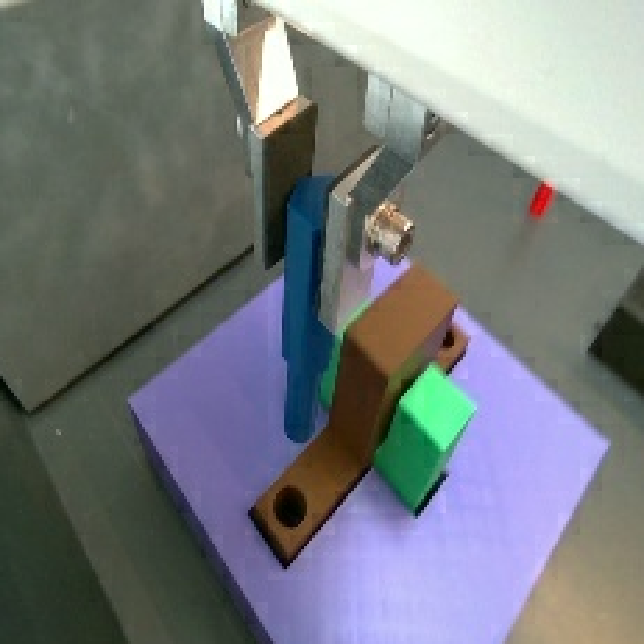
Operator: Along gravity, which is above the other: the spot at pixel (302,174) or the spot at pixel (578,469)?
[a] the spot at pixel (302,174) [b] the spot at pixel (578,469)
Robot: a
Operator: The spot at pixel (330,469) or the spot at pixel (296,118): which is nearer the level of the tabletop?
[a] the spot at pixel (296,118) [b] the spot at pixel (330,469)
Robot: b
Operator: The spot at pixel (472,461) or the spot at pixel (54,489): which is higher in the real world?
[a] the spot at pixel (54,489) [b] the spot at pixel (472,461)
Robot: b
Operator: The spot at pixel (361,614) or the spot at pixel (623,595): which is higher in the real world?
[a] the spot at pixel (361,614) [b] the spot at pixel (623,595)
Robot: a
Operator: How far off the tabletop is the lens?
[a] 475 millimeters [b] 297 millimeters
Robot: b
